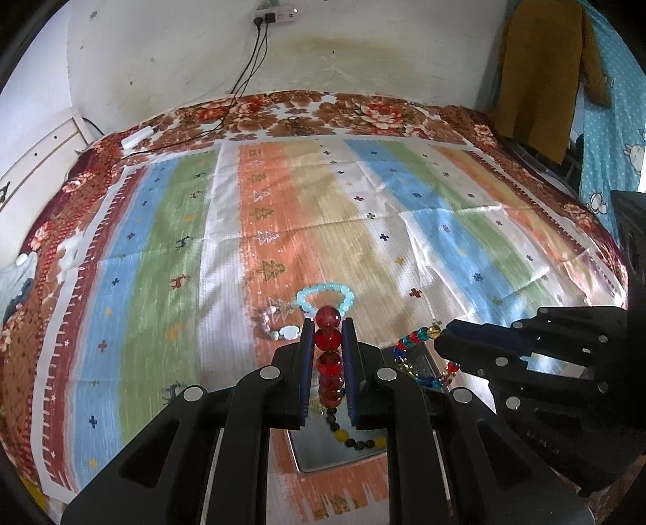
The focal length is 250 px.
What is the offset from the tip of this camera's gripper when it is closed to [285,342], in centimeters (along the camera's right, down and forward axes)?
(-4.8, 5.3, 14.7)

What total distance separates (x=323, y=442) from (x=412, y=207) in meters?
0.441

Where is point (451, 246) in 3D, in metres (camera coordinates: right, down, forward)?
(0.226, -0.036, 0.412)

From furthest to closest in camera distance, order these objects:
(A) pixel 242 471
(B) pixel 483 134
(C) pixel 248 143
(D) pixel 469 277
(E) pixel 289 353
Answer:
(B) pixel 483 134, (C) pixel 248 143, (D) pixel 469 277, (E) pixel 289 353, (A) pixel 242 471

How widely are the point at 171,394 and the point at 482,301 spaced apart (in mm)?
446

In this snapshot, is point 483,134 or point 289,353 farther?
point 483,134

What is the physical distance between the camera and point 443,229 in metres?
0.442

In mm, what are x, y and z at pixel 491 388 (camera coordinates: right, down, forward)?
(78, 58, 88)

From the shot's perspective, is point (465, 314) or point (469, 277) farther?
point (469, 277)

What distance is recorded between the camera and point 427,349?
211 millimetres

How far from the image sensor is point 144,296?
0.291 metres

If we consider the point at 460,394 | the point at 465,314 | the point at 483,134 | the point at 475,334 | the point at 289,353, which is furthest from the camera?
the point at 483,134

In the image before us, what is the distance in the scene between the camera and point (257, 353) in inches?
10.42

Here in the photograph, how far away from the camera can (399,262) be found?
374mm

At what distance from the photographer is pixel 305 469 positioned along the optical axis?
179mm

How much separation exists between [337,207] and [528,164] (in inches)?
40.32

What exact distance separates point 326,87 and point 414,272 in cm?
94.1

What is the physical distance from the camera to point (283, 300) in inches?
12.52

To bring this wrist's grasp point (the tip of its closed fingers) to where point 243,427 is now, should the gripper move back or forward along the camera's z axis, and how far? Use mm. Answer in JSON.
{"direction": "back", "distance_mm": 78}

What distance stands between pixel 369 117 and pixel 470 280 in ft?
2.550

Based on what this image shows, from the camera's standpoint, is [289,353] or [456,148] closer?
[289,353]

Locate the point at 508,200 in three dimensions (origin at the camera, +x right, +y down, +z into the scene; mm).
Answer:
(546, -198, 584)

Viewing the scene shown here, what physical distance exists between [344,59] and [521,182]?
886 millimetres

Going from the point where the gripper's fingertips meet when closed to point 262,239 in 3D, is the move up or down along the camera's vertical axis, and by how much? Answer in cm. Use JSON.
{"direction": "up", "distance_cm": 7.9}

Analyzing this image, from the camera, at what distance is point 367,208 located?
46.3 cm

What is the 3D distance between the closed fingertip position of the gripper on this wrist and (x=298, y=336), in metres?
0.164

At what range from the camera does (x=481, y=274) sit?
376 mm
